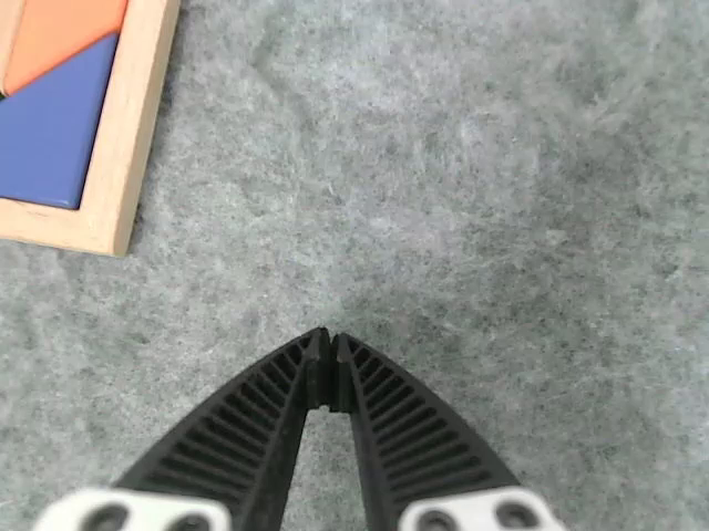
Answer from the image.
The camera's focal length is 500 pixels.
Find the depth of the point at column 248, row 175. Give it in centimeters. Round it. -> 15 cm
Find the depth of the point at column 133, row 280. Give it in centimeters. Round it. -> 14 cm
Find the depth of the point at column 648, row 144. Give it in centimeters. Round it. -> 15 cm
Find the depth of the point at column 564, row 148. Give it in centimeters. Round it. -> 15 cm
Find the depth of the point at column 238, row 65. Give it in centimeters. Round it. -> 15 cm
